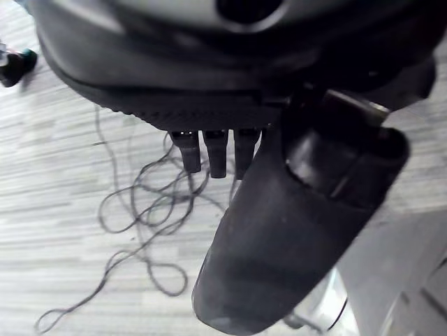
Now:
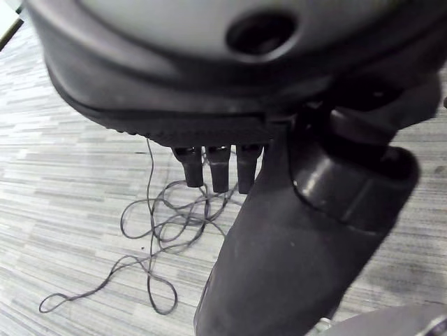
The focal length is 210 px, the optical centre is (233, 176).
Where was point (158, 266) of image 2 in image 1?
[156, 251]
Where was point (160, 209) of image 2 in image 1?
[140, 196]
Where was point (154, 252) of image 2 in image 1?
[146, 239]
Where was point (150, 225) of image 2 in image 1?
[134, 214]
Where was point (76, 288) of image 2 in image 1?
[71, 299]
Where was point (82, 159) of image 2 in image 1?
[31, 165]
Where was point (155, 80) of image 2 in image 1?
on the gripper
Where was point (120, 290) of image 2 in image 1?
[121, 286]
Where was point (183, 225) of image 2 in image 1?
[170, 204]
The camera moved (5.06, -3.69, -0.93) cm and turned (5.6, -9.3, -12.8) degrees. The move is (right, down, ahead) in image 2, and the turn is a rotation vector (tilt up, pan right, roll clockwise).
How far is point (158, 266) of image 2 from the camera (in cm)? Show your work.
Same point in image 1: (156, 251)
Lens distortion: small
Without the rotation = (156, 251) rotated by (-5.6, 9.3, 12.8) degrees = (174, 255)
Parallax in x = 174 − 158 = 16 px
Pixels from centre = 174 − 233 = -59 px
Depth = (focal length × move right − pixels from centre × move ahead) ÷ parallax = (210 × 5.06 − (-59) × (-0.93)) ÷ 16 = (1062.6 − 54.87) ÷ 16 = 1007.73 ÷ 16 = 63.0 cm
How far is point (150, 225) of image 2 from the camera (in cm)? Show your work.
Same point in image 1: (134, 214)
Lens distortion: small
Without the rotation = (134, 214) rotated by (-5.6, 9.3, 12.8) degrees = (164, 214)
Parallax in x = 164 − 150 = 14 px
Pixels from centre = 164 − 233 = -69 px
Depth = (focal length × move right − pixels from centre × move ahead) ÷ parallax = (210 × 5.06 − (-69) × (-0.93)) ÷ 14 = (1062.6 − 64.17) ÷ 14 = 998.43 ÷ 14 = 71.3 cm
